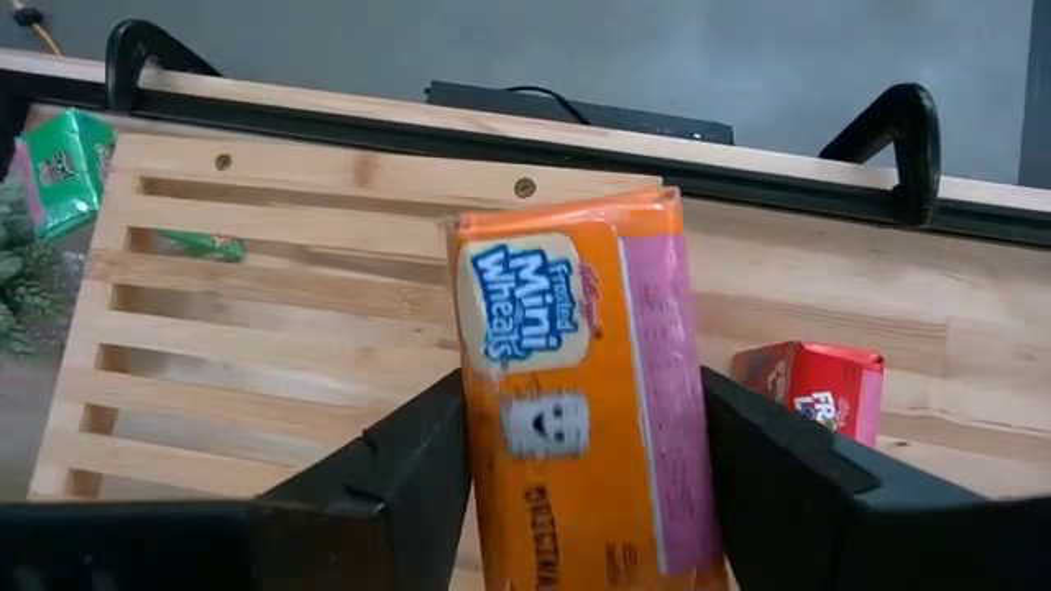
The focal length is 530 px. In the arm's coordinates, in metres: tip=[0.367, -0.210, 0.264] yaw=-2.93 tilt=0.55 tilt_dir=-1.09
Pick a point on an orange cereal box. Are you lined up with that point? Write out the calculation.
Orange cereal box: pixel (578, 411)
Going straight down, the gripper lands at: (587, 386)
Gap right in the image ≈ 0.000 m
Gap up in the image ≈ -0.004 m
Image right, in the arm's axes = (cos(yaw), sin(yaw)) = (cos(-2.93), sin(-2.93)) = (-0.978, -0.210)
Image up, in the arm's axes = (-sin(yaw), cos(yaw)) = (0.210, -0.978)
Move = gap right · image right + gap up · image up = 0.000 · (-0.978, -0.210) + (-0.004) · (0.210, -0.978) = (-0.001, 0.004) m
Target = tip + move = (0.367, -0.210) + (-0.001, 0.004) = (0.366, -0.206) m
Distance to move = √((-0.001)² + 0.004²) = 0.004 m
Lined up (within 0.02 m)? 0.004 < 0.02, so yes
